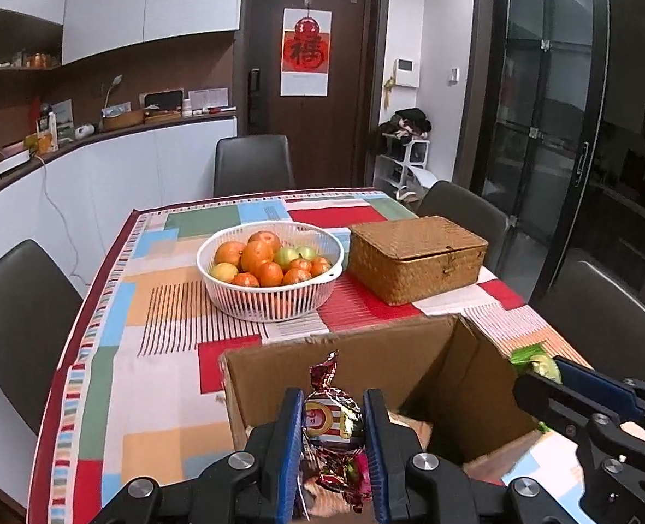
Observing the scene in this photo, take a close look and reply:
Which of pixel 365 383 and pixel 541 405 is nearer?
pixel 541 405

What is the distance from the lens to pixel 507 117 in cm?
155.4

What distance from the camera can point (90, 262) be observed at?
1509 mm

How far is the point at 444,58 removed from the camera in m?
1.799

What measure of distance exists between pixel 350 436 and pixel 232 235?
0.608 meters

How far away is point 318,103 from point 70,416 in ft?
7.766

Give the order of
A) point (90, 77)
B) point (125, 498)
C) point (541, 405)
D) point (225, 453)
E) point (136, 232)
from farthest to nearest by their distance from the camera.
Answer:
point (90, 77), point (136, 232), point (225, 453), point (541, 405), point (125, 498)

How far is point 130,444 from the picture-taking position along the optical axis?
0.309m

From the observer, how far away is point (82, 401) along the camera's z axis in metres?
0.344

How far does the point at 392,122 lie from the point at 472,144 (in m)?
0.607

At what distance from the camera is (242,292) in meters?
0.483

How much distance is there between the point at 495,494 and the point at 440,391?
0.319 m

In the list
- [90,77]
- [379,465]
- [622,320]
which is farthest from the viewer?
[90,77]

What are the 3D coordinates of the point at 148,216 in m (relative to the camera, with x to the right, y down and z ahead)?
(-0.553, -0.162, 0.968)

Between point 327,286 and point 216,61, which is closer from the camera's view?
point 327,286

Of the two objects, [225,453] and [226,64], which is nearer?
[225,453]

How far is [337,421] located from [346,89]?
2528mm

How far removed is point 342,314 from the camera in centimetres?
55.1

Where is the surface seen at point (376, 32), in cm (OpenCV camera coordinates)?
(35.1, -162.9, 192.8)

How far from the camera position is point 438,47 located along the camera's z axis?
1.832 metres

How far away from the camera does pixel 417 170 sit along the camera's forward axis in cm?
210.0

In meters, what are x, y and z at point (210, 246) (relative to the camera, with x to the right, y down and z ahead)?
(-0.211, -0.034, 0.612)

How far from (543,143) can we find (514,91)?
361 millimetres
